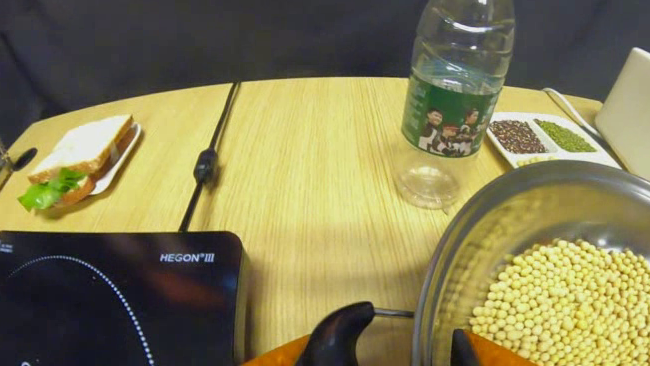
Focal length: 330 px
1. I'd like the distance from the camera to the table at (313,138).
About 13.2 inches.
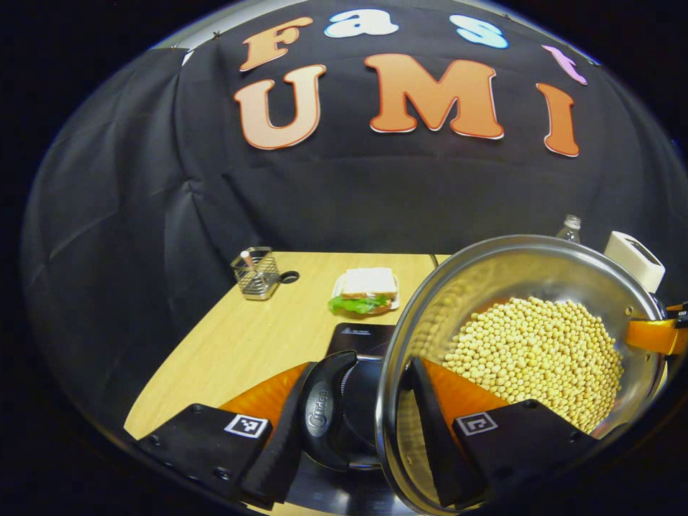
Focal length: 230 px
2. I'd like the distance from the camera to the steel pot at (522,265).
About 6.8 inches.
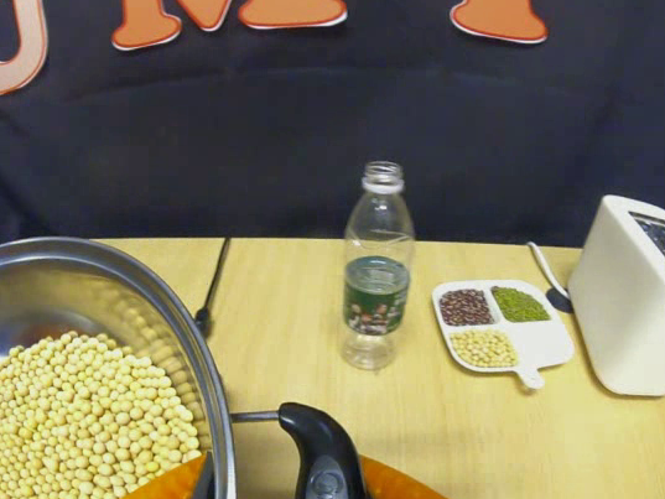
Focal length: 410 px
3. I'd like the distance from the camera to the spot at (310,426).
About 4.6 inches.
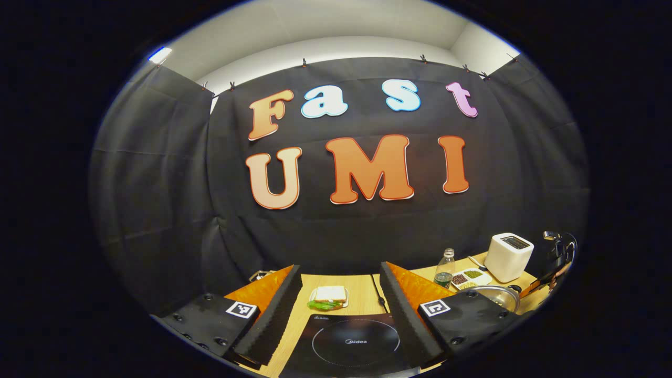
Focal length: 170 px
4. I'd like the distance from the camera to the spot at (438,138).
About 23.9 inches.
